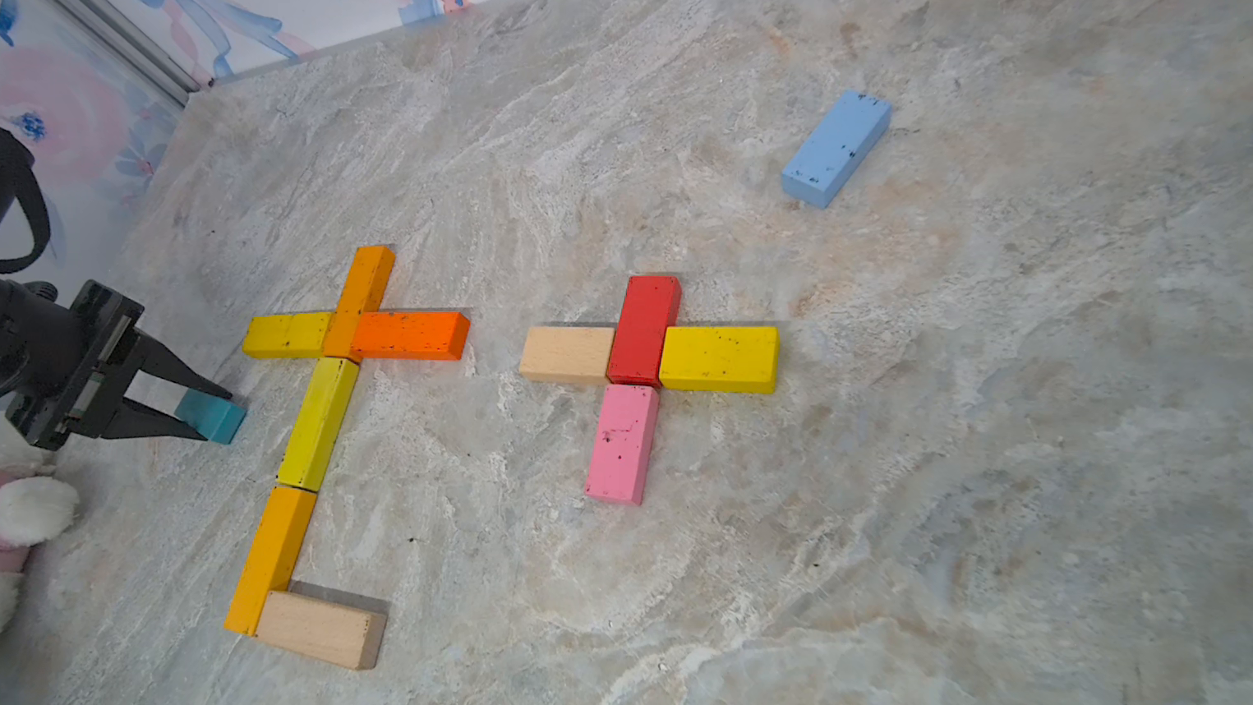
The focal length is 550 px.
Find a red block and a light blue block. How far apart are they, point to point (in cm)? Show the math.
Red block: pixel (650, 312), depth: about 32.1 cm
Light blue block: pixel (847, 134), depth: about 31.3 cm
Gap across the image: about 14.5 cm
Depth gap = 32.1 - 31.3 = 0.8 cm
Distance = sqrt(gap across the image^2 + depth gap^2) = sqrt(14.5^2 + 0.8^2) = 14.5 cm
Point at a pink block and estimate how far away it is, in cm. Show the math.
Position in the image: (617, 476)
Opposite edges: (612, 501), (633, 386)
Apparent size = sqrt((633 - 612)^2 + (501 - 386)^2) = 117 px
Actual size: about 6.1 cm
Depth = focal length * actual size / apparent size = 550 * 6.1 / 117 = 28.7 cm
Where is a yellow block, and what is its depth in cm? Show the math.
Position in the image: (726, 360)
Opposite edges: (661, 356), (776, 360)
Apparent size = sqrt((776 - 661)^2 + (360 - 356)^2) = 115 px
Actual size: about 6.2 cm
Depth = focal length * actual size / apparent size = 550 * 6.2 / 115 = 29.7 cm
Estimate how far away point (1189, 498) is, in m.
0.22
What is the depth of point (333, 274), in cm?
45.6
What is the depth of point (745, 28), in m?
0.39
